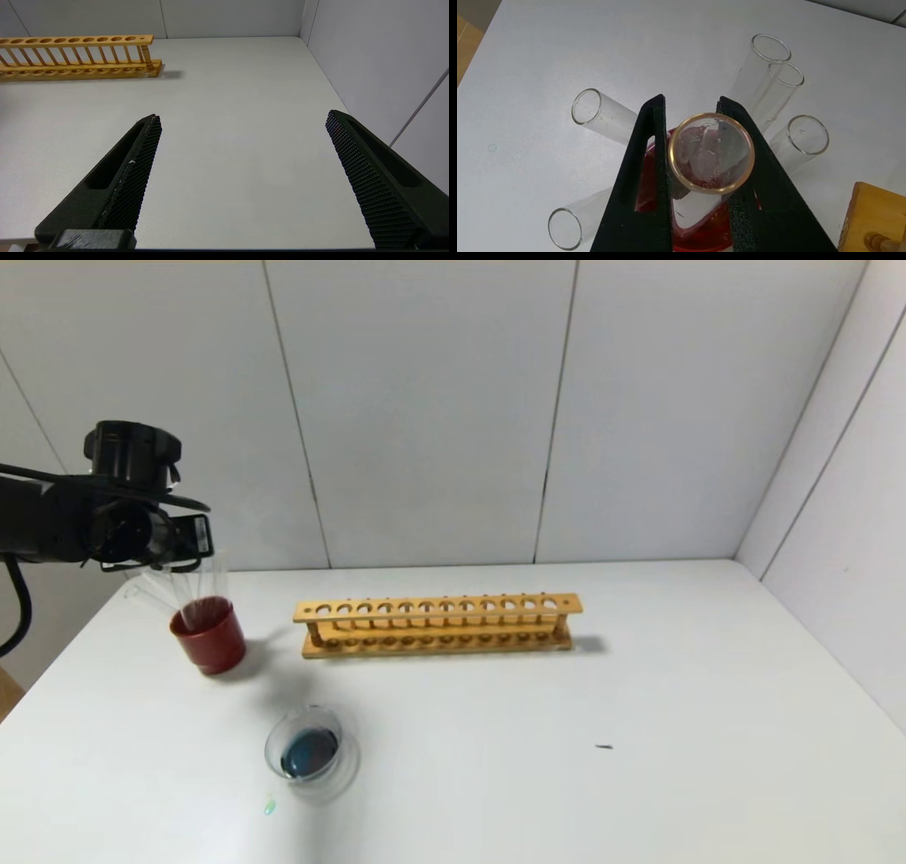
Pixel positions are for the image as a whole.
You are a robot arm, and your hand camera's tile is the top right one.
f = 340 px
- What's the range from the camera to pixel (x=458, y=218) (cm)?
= 31.3
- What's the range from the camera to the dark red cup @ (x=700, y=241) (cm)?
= 21.9
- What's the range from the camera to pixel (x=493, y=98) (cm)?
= 33.8
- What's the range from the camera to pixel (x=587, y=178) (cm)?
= 31.6
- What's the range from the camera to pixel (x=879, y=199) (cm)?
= 28.8
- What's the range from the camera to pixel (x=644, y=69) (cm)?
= 33.8
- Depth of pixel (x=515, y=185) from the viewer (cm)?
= 31.8
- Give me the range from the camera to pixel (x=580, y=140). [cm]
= 32.5
